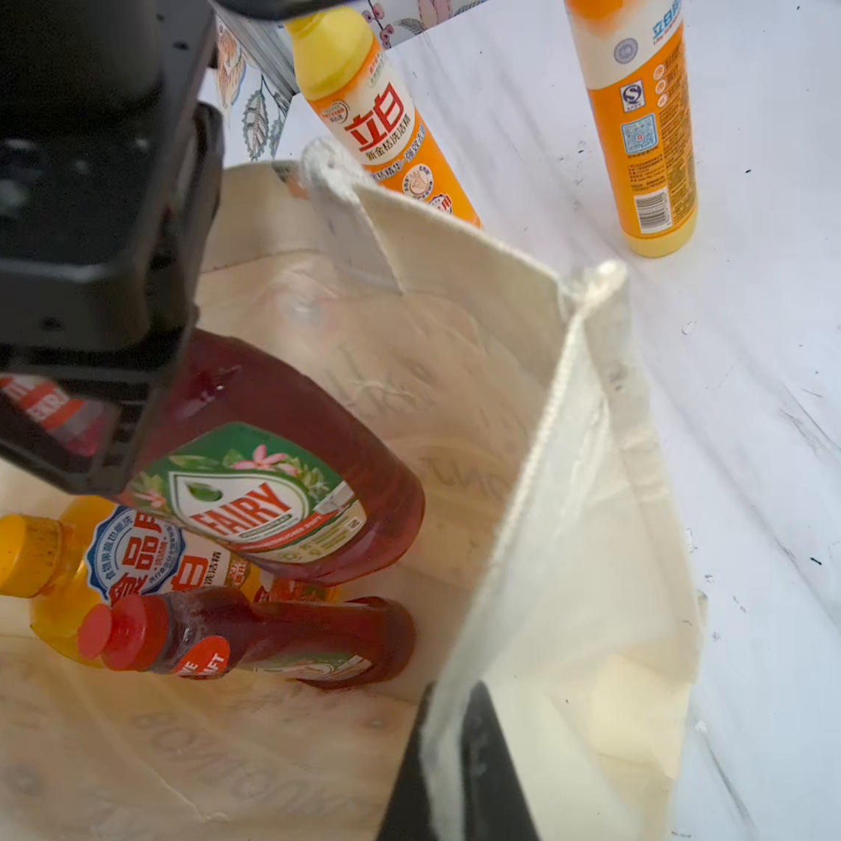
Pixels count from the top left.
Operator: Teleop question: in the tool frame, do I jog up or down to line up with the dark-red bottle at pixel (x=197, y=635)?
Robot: Move the gripper down.
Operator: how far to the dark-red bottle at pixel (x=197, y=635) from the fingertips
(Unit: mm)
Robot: About 181mm from the dark-red bottle at pixel (x=197, y=635).
